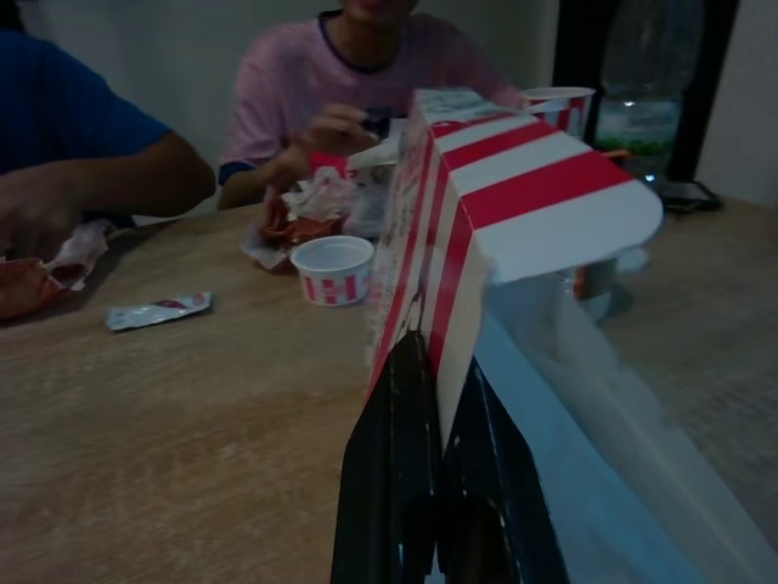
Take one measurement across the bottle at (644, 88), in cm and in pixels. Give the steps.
True size ≈ 8.4 cm
Edges: (603, 80), (684, 96)
Size in pixels = √((684 − 603)² + (96 − 80)²) = 83 px
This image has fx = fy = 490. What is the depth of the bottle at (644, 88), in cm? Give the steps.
Depth = focal length × true size / size in pixels = 490 × 8.4 / 83 = 49.6 cm
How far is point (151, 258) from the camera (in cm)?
52.2
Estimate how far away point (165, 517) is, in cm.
23.8
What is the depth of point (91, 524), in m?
0.236
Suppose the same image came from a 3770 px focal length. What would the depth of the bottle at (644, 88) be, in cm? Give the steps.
Depth = focal length × true size / size in pixels = 3770 × 8.4 / 83 = 381.5 cm
